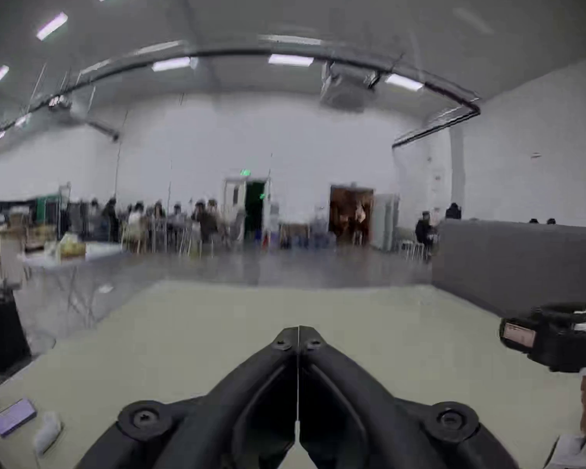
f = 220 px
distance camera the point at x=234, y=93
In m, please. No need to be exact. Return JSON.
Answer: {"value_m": 6.6}
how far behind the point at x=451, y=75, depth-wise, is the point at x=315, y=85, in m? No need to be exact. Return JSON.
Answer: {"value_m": 2.1}
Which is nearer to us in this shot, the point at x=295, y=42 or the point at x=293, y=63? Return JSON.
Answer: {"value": "point at x=295, y=42"}
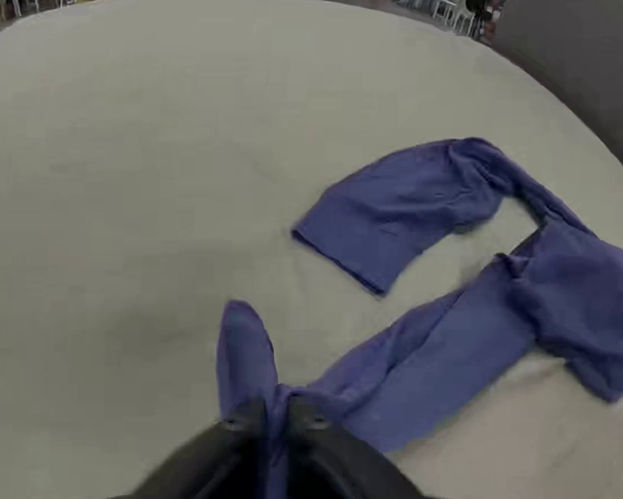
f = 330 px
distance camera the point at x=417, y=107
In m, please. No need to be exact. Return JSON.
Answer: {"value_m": 0.5}
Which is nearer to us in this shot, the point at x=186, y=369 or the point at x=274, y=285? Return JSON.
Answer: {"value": "point at x=186, y=369"}
